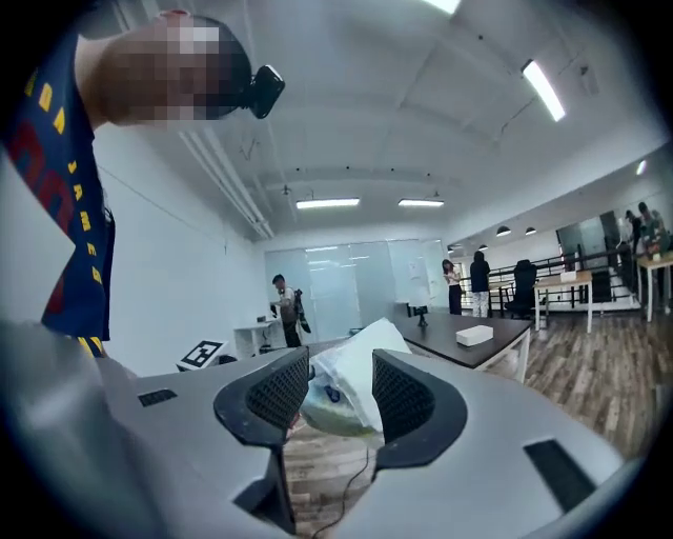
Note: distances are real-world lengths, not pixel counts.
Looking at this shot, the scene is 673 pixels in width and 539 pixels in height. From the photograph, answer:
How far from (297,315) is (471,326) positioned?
99.13 inches

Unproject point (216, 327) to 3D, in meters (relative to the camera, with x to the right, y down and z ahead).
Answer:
(-1.619, 0.766, 1.754)

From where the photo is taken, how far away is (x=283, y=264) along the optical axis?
3.688 m

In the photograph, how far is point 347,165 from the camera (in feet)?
9.690

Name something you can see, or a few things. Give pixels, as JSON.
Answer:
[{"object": "packet", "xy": [352, 388]}]

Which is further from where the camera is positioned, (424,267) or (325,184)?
(424,267)

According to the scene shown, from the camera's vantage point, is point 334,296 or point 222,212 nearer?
point 222,212

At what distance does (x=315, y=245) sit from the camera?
12.696 ft

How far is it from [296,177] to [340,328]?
354.3 cm

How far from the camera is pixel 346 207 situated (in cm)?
412.0

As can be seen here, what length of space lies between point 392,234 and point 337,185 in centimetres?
200.2

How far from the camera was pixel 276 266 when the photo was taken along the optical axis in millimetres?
3653

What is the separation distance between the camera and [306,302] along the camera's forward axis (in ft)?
11.975

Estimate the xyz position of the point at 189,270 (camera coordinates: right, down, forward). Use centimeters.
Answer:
(-167.4, -0.7, 142.0)

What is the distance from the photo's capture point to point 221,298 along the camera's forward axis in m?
2.003

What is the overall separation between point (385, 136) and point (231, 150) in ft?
8.623

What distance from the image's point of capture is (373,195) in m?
3.900

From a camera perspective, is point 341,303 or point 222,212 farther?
point 341,303
